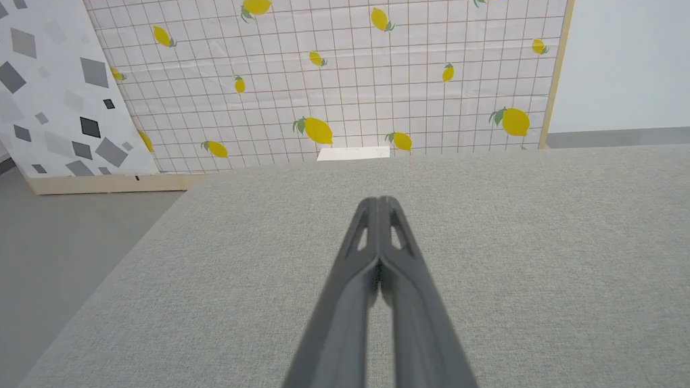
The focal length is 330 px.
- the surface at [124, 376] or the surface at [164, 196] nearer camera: the surface at [124, 376]
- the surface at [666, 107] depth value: 40 inches
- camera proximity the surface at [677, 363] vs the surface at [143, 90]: the surface at [677, 363]
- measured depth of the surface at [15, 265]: 40 inches
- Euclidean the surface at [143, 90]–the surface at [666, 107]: 67 inches
